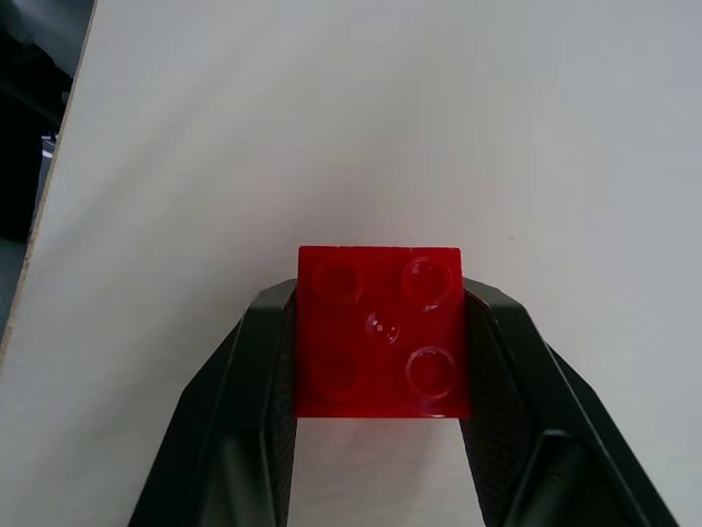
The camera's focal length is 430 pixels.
Check whether the distance from the camera to the red cube exceeds 0.1 m. Return a boolean.
Answer:
false
